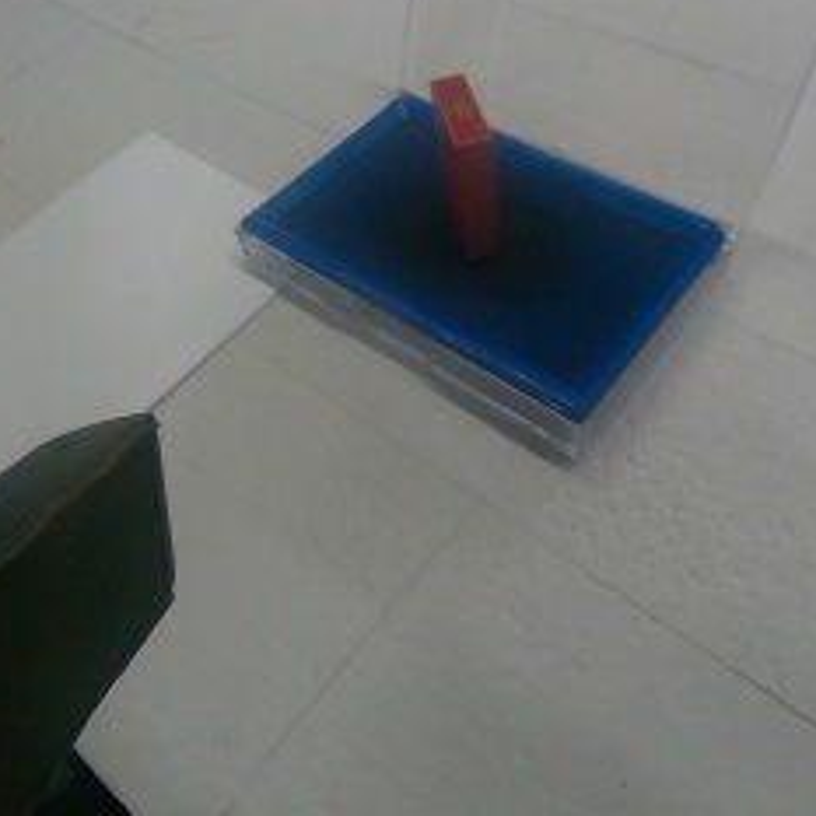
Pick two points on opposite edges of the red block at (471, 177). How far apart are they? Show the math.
Real size ~ 5.2 cm
Edges: (456, 74), (483, 258)
Apparent size = sqrt((483 - 456)**2 + (258 - 74)**2) = 186 px
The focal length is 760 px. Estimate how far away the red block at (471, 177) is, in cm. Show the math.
Distance = focal length * real size / apparent size = 760 * 5.2 / 186 = 21.2 cm
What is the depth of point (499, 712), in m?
0.18
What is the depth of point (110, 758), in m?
0.18
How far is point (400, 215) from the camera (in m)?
0.25
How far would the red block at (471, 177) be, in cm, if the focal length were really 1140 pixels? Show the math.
Distance = focal length * real size / apparent size = 1140 * 5.2 / 186 = 31.9 cm
